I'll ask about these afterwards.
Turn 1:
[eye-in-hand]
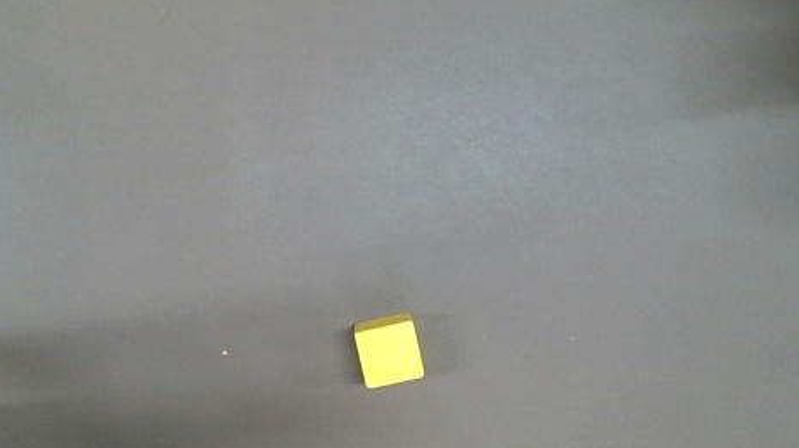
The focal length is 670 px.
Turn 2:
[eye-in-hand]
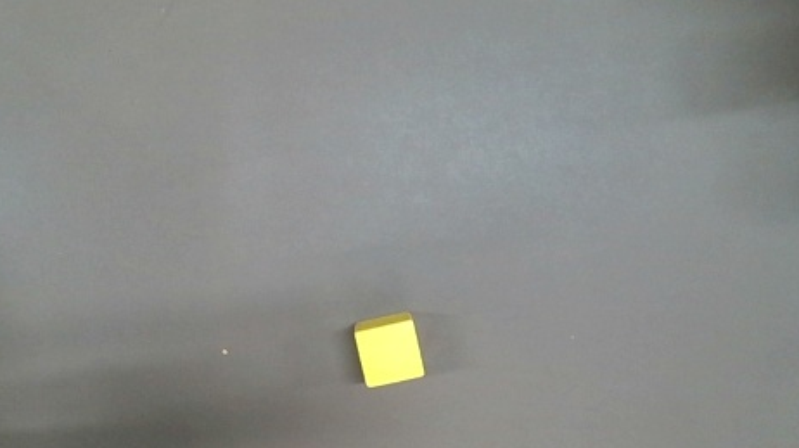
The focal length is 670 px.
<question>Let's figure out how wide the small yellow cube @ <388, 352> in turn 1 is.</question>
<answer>It's about 0.053 metres across.</answer>
